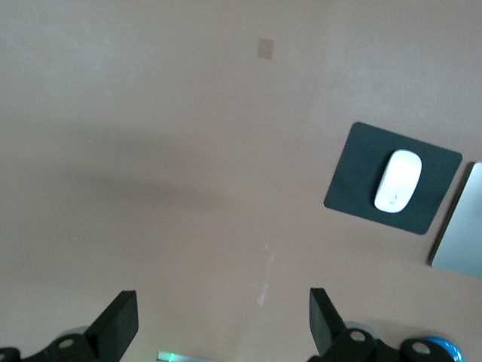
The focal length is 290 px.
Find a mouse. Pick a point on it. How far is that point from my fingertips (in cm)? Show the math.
Where the fingertips would meet: at (225, 294), depth ≈ 16.4 cm
Mouse: at (398, 182), depth ≈ 50.2 cm
Forward = object depth - fingertip depth = 50.2 - 16.4 = 33.8 cm
Right of the fingertips ≈ 27.9 cm
Down from the fingertips ≈ -6.6 cm
Total distance = sqrt(forward^2 + right^2 + down^2) = sqrt(33.8^2 + 27.9^2 + (-6.6)^2) = 44.3 cm
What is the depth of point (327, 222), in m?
0.547
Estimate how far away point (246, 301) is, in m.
0.593
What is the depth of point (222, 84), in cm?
49.0
